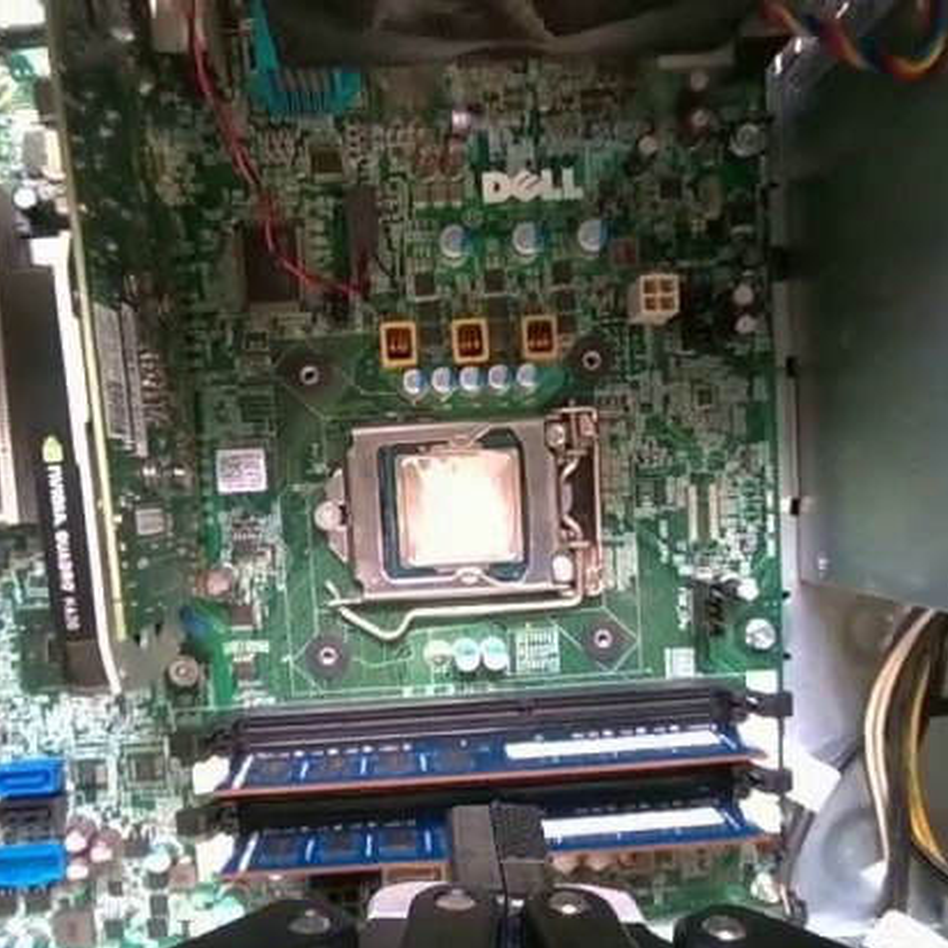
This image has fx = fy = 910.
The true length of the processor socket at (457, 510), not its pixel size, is 76 mm.
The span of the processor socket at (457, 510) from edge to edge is 47 mm.
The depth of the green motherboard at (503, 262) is 240 mm.
